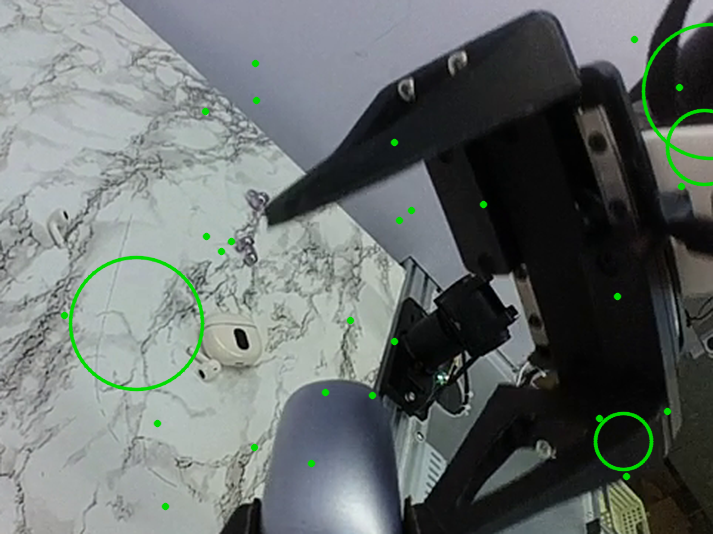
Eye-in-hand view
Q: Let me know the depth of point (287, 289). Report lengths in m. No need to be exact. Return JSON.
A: {"value_m": 0.52}
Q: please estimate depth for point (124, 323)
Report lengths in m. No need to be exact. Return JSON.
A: {"value_m": 0.35}
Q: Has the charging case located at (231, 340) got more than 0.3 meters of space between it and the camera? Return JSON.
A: {"value": true}
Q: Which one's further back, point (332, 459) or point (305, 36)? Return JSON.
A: {"value": "point (305, 36)"}
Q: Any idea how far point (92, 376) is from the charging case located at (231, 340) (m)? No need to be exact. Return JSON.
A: {"value_m": 0.12}
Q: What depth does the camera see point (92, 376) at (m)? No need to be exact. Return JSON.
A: {"value_m": 0.30}
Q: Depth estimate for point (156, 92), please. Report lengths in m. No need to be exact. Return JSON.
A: {"value_m": 0.56}
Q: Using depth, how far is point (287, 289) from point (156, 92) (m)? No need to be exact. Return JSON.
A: {"value_m": 0.30}
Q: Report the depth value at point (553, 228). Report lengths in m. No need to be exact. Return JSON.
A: {"value_m": 0.15}
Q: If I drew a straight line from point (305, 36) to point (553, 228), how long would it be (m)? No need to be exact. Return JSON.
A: {"value_m": 0.64}
